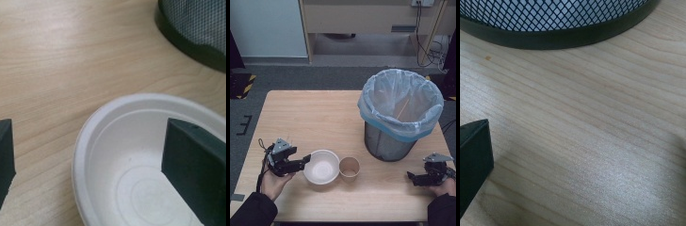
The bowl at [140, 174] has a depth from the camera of 20.0 cm.
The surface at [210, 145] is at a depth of 8.9 cm.
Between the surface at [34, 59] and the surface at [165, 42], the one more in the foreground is the surface at [34, 59].
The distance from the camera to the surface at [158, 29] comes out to 35.2 cm.
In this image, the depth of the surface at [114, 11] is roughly 35.4 cm.
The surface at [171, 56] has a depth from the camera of 32.0 cm.
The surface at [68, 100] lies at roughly 22.9 cm from the camera.
